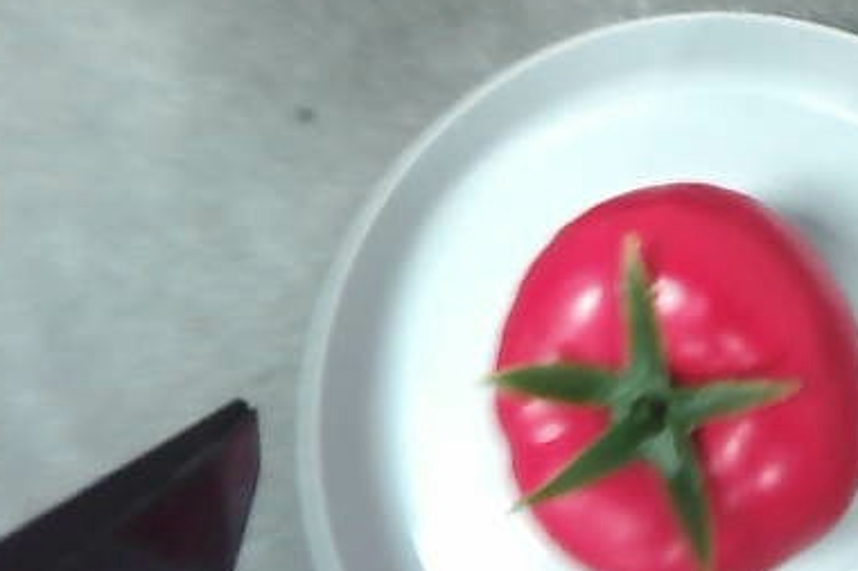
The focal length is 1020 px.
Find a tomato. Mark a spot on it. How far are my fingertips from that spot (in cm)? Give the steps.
Where the fingertips would meet: at (572, 430), depth ≈ 12.3 cm
Tomato: at (685, 382), depth ≈ 18.5 cm
Ahead = object depth − fingertip depth = 18.5 − 12.3 = 6.2 cm
Right of the fingertips ≈ 2.1 cm
Down from the fingertips ≈ 0.6 cm
Total distance = √(ahead² + right² + down²) = √(6.2² + 2.1² + 0.6²) = 6.6 cm
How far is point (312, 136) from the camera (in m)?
0.296
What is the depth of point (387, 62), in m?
0.297
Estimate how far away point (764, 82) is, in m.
0.256
